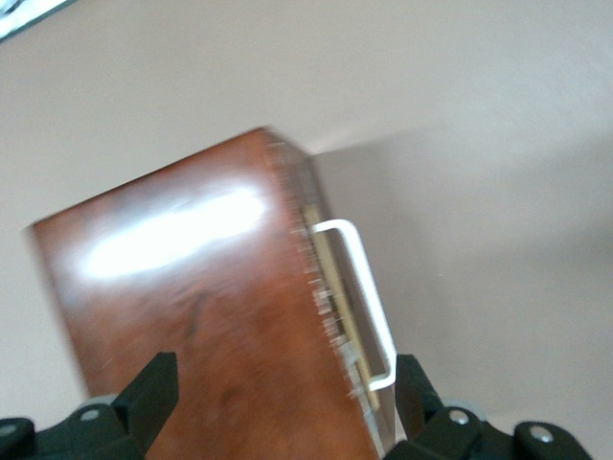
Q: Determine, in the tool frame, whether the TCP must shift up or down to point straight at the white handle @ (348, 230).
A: Up.
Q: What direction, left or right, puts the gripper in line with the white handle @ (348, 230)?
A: Right.
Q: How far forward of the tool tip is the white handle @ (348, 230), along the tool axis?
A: ~7.3 inches.
